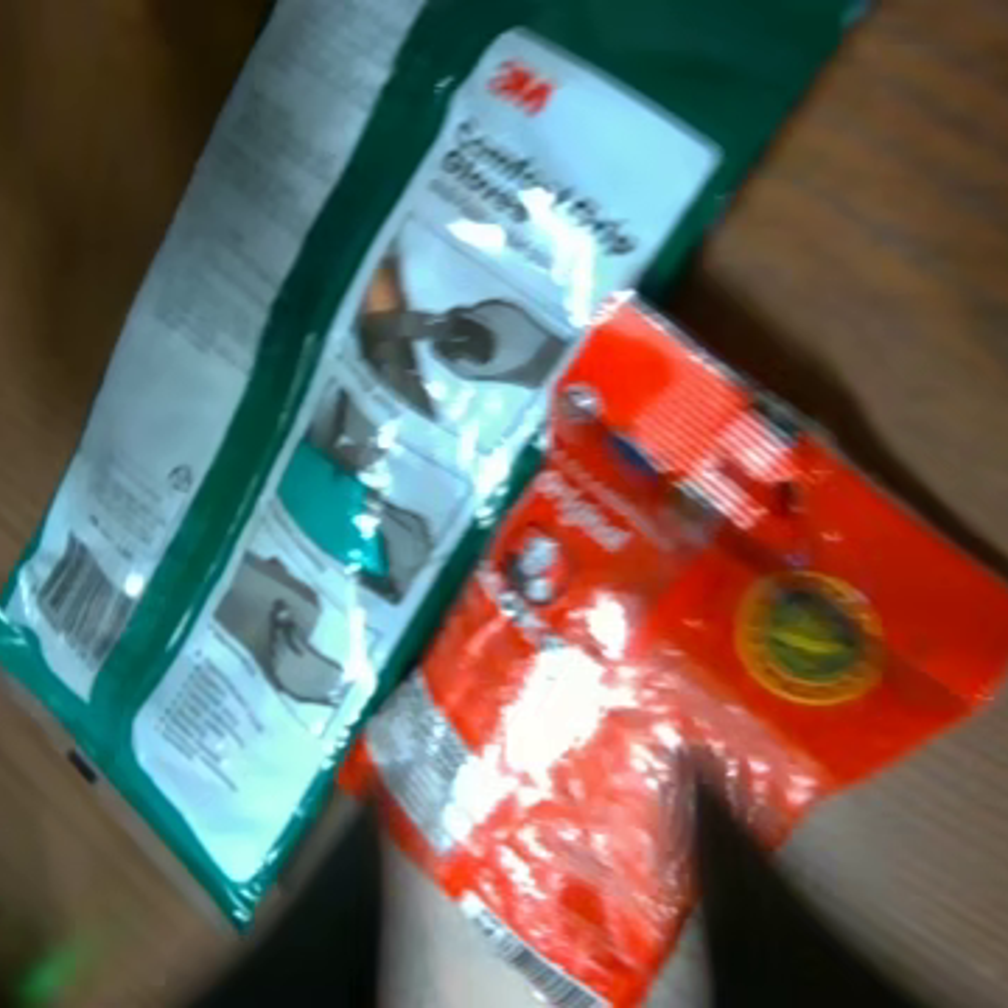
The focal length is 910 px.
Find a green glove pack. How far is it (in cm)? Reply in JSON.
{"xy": [477, 158], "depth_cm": 21.0}
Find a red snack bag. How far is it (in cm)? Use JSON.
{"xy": [721, 625], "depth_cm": 19.2}
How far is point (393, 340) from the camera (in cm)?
22.4
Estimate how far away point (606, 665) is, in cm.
20.0
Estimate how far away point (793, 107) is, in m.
0.20
